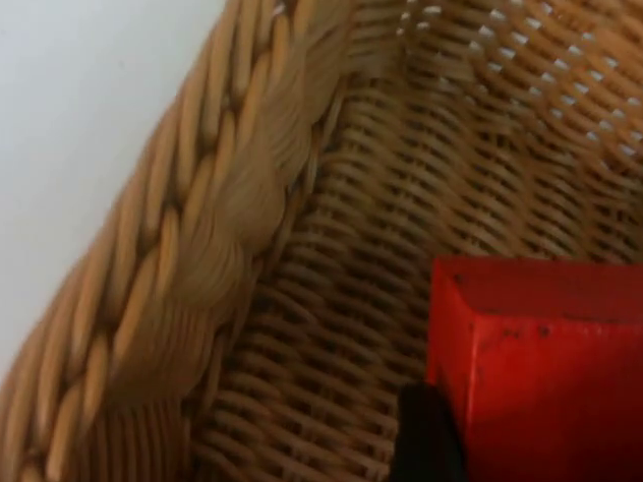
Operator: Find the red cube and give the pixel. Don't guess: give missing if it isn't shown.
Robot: (x=540, y=368)
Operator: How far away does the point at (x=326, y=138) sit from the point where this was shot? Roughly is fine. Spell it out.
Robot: one hundred seventy-eight millimetres
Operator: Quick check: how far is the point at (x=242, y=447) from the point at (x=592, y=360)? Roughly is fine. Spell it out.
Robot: ninety-four millimetres
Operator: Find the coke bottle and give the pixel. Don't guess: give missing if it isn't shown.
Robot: missing
